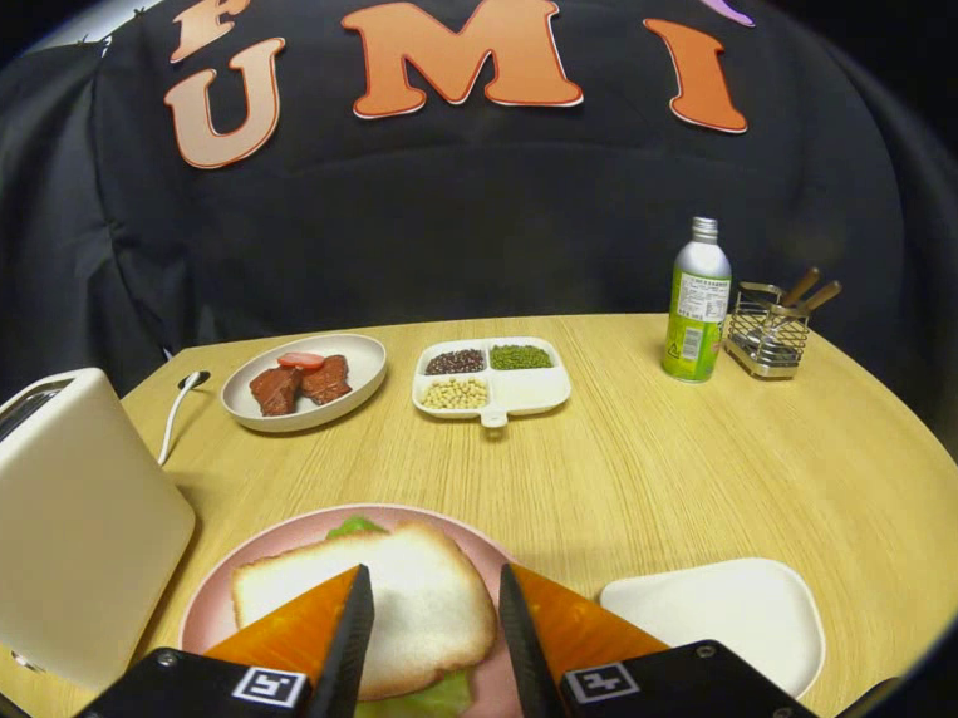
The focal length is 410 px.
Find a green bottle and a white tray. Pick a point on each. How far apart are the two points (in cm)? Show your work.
Green bottle: at (701, 286), depth: about 34.5 cm
White tray: at (521, 391), depth: about 42.7 cm
Gap in the image plane: about 22.1 cm
Depth gap = 42.7 - 34.5 = 8.2 cm
Distance = sqrt(gap in the image plane^2 + depth gap^2) = sqrt(22.1^2 + 8.2^2) = 23.6 cm
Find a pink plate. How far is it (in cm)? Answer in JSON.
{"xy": [199, 625], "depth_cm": 17.6}
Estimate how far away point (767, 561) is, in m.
0.18
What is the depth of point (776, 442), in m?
0.30
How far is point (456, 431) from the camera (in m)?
0.40
